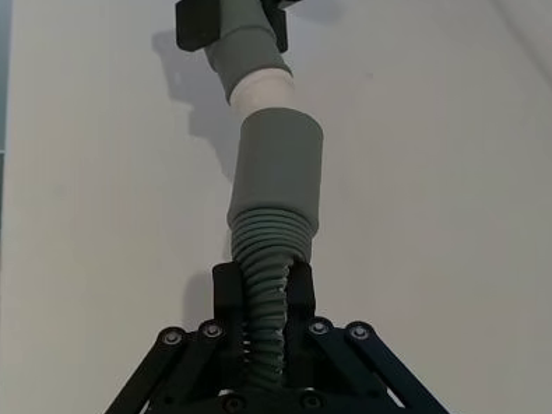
Q1. Need depth of point (136, 35) from the camera. (in inches)
A1. Estimated at 14.7 inches.

Q2. Estimate how far from the lens point (440, 297) is. (in inches)
A2. Maybe 12.8 inches.

Q3. How far is it from point (372, 112) over to point (480, 164) in inches?
A3. I'd say 3.3 inches.

Q4. Give me the difference in range between point (480, 164) and point (127, 284), the first being farther. (in inches)
A4. Approximately 5.3 inches.

Q5. How much distance lies between point (127, 284) and point (136, 35), point to point in inches?
A5. Best guess: 7.5 inches.

Q6. Guess how far point (354, 98) is from the lens. (in inches)
A6. That's 16.1 inches.

Q7. How far from point (410, 4) is point (440, 297) in inches?
A7. Around 12.0 inches, point to point.

